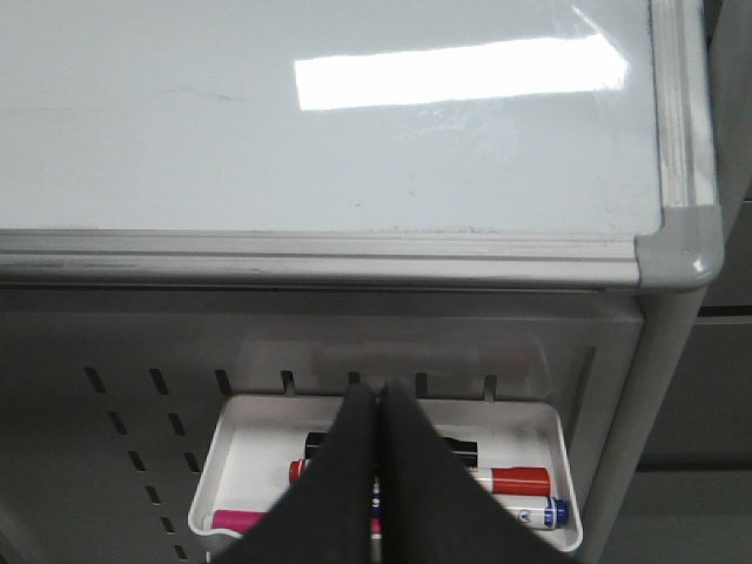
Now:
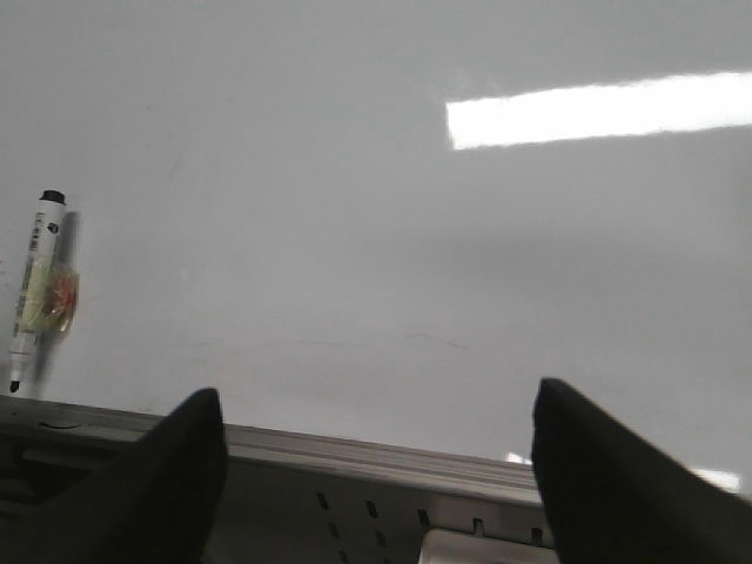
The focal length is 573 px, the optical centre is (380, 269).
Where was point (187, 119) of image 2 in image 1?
out of view
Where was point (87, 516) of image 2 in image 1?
on the gripper
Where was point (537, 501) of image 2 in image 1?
[330, 272]
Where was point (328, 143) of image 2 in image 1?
out of view
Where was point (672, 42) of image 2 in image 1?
out of view
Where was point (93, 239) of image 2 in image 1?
out of view
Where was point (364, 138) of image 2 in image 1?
out of view
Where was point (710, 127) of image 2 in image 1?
out of view
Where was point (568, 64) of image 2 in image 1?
out of view
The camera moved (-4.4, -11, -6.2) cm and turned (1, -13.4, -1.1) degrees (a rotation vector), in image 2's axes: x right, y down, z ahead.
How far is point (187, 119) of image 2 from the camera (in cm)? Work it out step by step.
Same point in image 1: out of view, so can't triangulate
Depth by eye ≈ 38.7 cm
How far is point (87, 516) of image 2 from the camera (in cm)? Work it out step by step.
Same point in image 1: it moves with the camera, so can't triangulate
Depth by eye ≈ 7.1 cm
